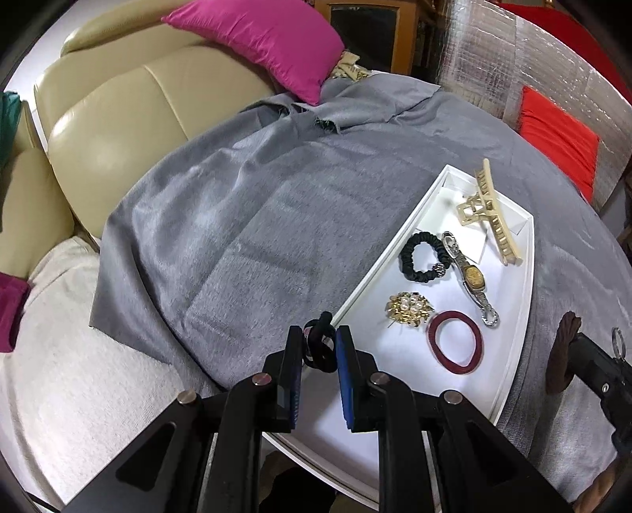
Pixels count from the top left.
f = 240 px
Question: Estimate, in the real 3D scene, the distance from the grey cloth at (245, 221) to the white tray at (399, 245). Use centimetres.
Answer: 16.1cm

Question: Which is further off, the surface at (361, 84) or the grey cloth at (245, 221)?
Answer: the surface at (361, 84)

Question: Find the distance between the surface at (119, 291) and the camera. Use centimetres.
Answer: 21.2cm

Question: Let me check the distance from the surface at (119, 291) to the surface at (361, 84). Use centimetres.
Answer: 60.7cm

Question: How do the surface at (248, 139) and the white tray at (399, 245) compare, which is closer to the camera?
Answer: the white tray at (399, 245)

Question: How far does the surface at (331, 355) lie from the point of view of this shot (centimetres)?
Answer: 12.1cm

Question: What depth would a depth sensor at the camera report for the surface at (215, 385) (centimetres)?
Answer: 19.1cm

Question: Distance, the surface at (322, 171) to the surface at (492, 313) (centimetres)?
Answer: 26.4cm

